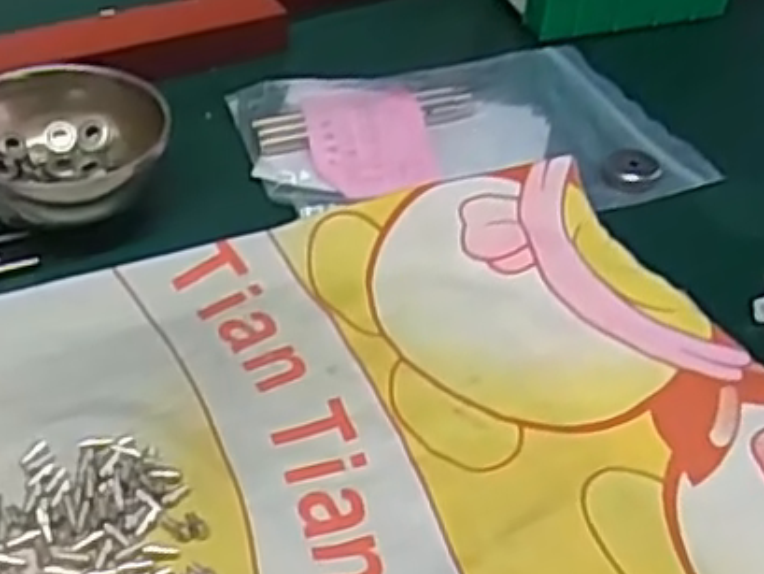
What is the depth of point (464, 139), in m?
0.601
